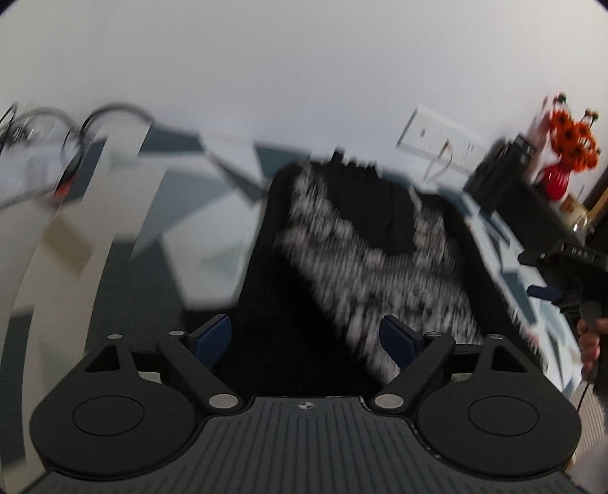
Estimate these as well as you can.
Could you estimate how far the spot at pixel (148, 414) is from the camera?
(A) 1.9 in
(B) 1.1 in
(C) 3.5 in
(A) 1.9 in
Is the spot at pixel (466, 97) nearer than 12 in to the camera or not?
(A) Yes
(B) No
(B) No
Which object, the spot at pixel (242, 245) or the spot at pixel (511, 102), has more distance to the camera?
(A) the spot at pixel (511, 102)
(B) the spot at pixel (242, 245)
(A) the spot at pixel (511, 102)
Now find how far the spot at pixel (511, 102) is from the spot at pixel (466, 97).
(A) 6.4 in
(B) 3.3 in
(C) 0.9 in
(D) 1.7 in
(A) 6.4 in
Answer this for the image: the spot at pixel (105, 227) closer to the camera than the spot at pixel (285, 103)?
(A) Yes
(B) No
(A) Yes
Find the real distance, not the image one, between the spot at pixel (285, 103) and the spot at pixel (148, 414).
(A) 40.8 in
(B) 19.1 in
(B) 19.1 in
